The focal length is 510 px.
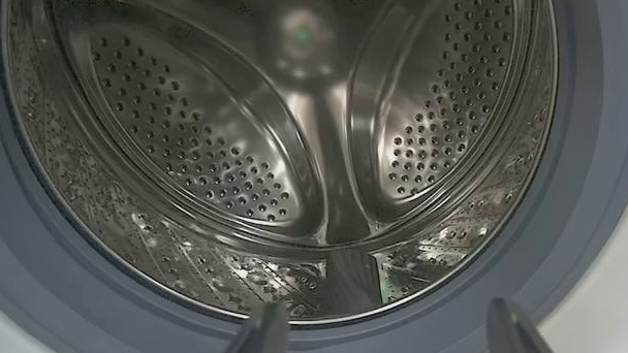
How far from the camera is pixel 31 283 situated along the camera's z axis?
260 millimetres

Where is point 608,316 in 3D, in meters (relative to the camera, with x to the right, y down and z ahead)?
(0.171, 0.081, 0.268)

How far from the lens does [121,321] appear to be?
0.969 feet

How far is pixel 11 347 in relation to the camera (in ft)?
0.907

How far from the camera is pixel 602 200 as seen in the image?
235mm

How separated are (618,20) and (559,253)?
116mm

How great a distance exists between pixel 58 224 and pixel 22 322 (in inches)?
2.30

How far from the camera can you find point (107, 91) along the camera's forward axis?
48.6 cm

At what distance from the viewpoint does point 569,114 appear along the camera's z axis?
24.2 cm

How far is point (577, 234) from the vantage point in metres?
0.244

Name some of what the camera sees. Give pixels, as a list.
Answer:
- steel drum (281,79)

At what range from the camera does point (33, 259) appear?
26.8 centimetres

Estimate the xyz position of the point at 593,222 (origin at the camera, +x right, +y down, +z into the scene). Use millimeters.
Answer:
(142, 23, 240)
